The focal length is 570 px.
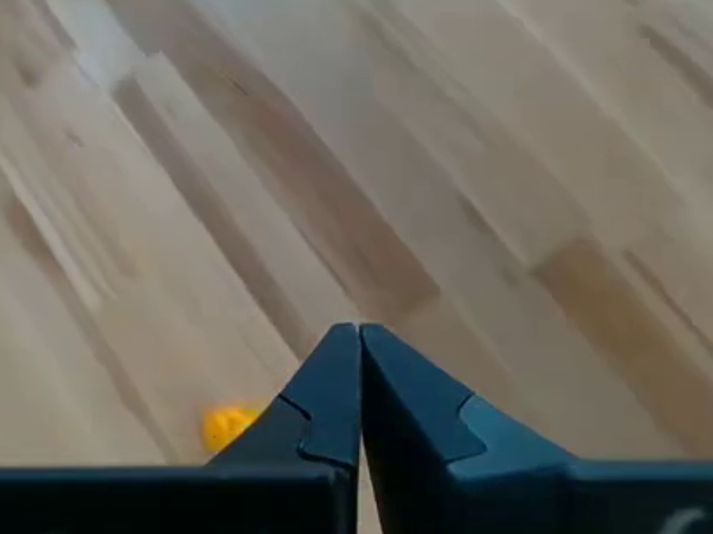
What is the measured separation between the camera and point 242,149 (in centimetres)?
34.3

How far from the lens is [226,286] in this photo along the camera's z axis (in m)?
0.33

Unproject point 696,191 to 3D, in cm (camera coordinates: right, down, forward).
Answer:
(18.3, -4.1, 32.2)

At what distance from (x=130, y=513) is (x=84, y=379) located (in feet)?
1.10

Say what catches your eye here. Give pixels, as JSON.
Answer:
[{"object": "orange bottle", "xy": [232, 424]}]

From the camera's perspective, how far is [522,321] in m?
0.32

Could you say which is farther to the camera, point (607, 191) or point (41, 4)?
point (41, 4)

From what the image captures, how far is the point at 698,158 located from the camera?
0.32 m

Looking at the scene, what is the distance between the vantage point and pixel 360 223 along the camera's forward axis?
332 millimetres

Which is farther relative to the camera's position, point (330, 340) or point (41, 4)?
point (41, 4)

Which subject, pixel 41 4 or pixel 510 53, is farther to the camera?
pixel 41 4

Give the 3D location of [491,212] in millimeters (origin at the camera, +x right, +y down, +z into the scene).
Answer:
(75, -31, 328)

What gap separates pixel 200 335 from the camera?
331 millimetres

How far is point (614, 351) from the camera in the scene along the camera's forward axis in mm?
315

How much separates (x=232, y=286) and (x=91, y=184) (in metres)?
0.11

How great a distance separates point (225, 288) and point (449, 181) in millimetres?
144

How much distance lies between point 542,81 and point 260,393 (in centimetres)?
24.2

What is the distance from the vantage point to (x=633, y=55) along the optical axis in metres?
0.33
